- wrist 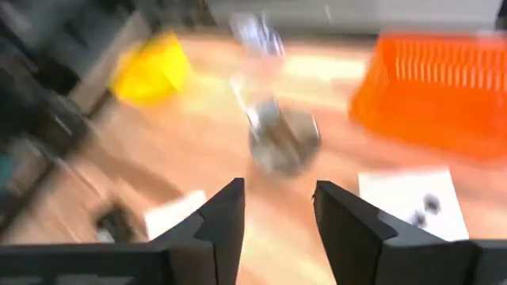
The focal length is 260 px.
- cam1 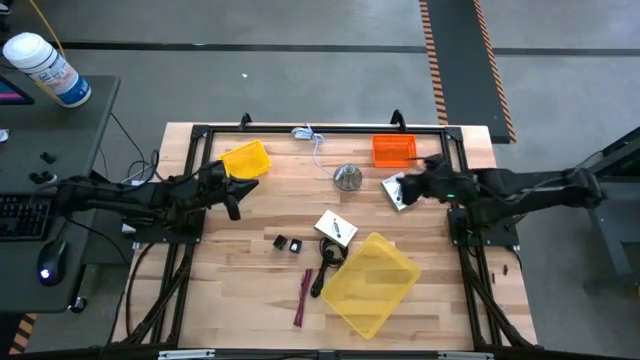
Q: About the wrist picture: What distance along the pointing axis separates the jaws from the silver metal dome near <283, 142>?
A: Around 0.229 m
